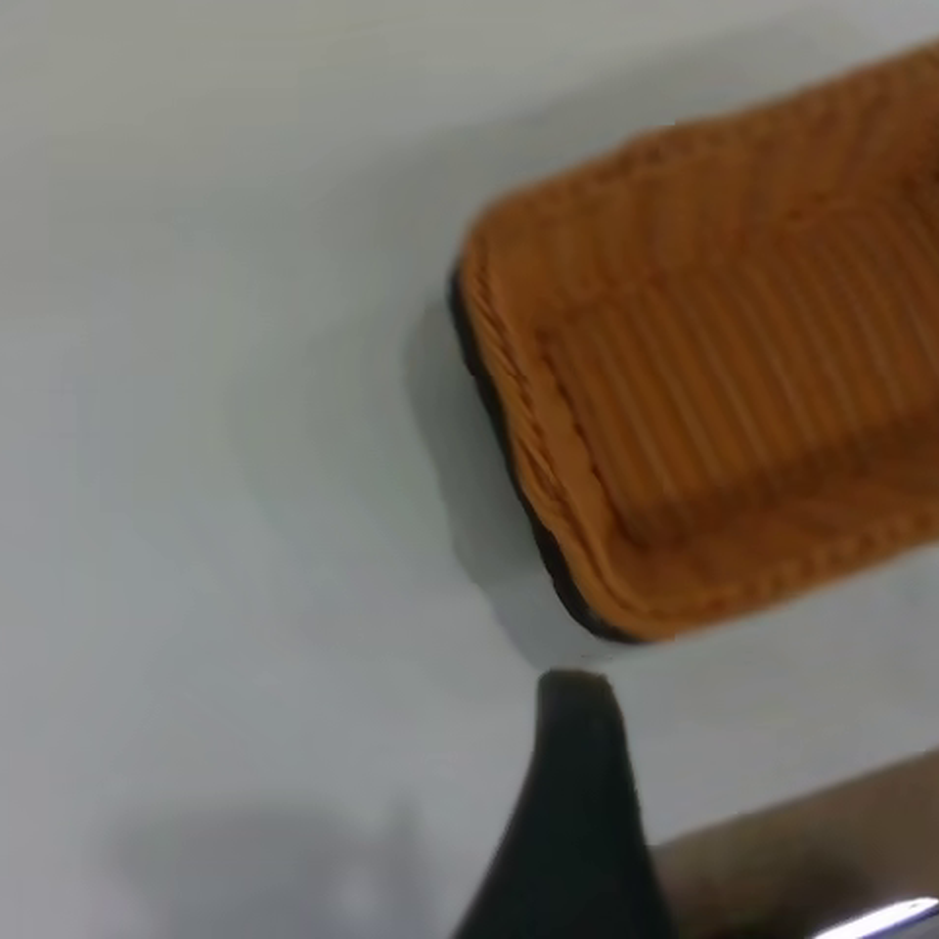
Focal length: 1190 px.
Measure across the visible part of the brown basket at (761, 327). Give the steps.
Actual span: about 19.8 cm
Edge pixels: (740, 113), (882, 559)
Apparent span = sqrt((882 - 740)^2 + (559 - 113)^2) = 468 px
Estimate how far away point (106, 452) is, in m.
0.598
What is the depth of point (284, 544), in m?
0.596
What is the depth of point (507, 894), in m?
0.086
